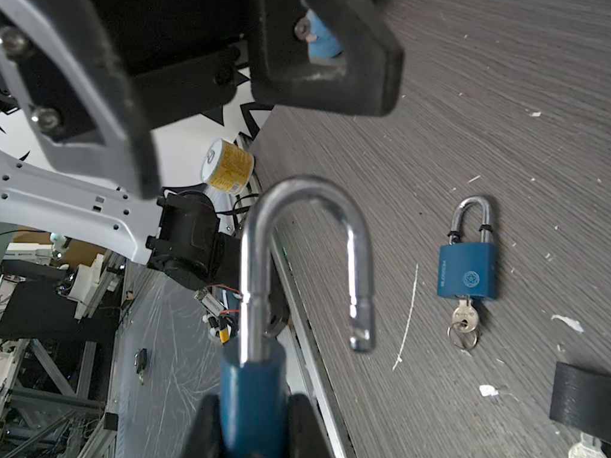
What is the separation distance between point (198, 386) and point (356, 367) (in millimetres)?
285

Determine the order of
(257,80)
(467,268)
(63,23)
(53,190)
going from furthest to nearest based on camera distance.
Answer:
(53,190), (467,268), (257,80), (63,23)

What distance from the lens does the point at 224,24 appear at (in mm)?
134

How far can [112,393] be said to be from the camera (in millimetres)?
839

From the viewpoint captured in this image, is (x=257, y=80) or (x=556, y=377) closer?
(x=257, y=80)

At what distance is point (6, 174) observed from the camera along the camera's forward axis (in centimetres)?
36.6

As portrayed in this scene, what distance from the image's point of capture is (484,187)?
1.047 ft

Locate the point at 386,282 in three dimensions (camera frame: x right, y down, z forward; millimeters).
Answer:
(65, 41, 365)

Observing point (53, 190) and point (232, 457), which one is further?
point (53, 190)

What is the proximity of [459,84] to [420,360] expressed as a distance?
0.722 feet

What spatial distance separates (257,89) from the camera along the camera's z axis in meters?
0.143

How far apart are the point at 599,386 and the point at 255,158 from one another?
0.522 meters

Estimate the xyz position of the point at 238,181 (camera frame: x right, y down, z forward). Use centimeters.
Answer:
(-11.3, -7.2, 63.7)

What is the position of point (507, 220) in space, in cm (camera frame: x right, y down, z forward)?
(13.4, -0.8, 29.8)

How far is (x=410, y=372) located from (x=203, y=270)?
0.239m

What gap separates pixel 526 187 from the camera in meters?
0.294

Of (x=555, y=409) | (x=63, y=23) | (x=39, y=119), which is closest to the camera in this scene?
(x=63, y=23)

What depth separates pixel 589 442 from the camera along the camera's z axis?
23.1 cm

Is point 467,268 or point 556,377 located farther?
point 467,268

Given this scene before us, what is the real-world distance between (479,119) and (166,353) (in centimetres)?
57.6

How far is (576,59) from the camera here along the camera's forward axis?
0.960ft

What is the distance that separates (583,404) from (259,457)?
21.1 centimetres

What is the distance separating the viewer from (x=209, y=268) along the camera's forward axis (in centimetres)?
46.0
